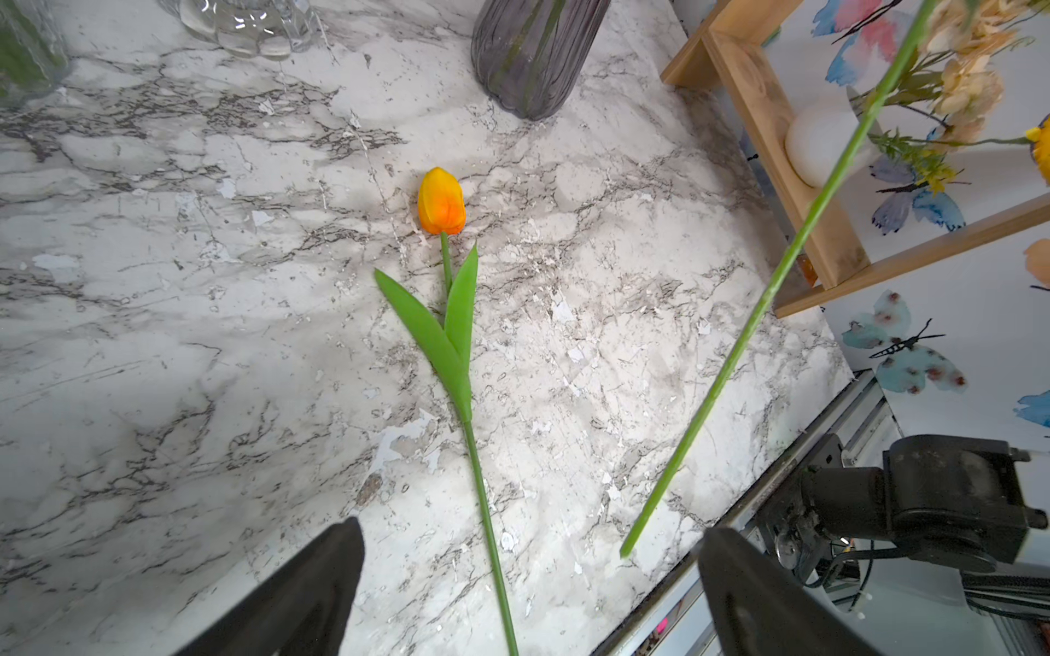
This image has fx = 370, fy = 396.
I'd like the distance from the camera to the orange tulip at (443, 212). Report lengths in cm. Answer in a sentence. The distance between the lens and the orange tulip at (443, 212) is 25.5 cm.
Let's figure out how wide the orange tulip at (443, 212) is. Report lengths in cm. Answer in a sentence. The physical width of the orange tulip at (443, 212) comes out to 3.1 cm.
